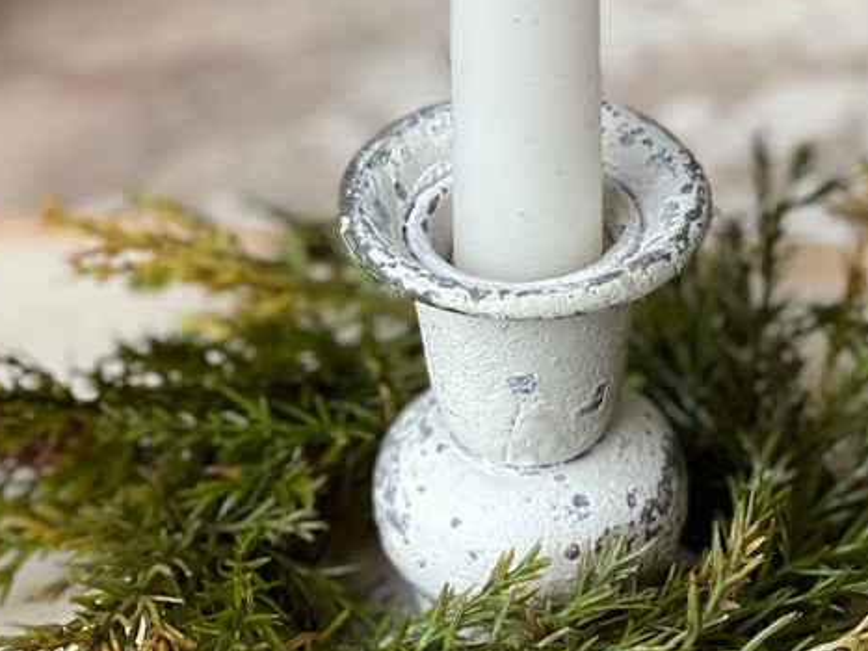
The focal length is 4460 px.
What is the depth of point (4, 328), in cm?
68.8
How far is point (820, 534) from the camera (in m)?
0.590
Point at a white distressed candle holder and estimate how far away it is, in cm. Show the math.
Pixel: (525, 369)
Opposite edges: (448, 101), (539, 590)
Size in pixels = sqrt((539 - 448)**2 + (590 - 101)**2) = 497 px
Real size ~ 6.3 cm
Depth = focal length * real size / size in pixels = 4460 * 6.3 / 497 = 56.5 cm
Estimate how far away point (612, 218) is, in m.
0.564
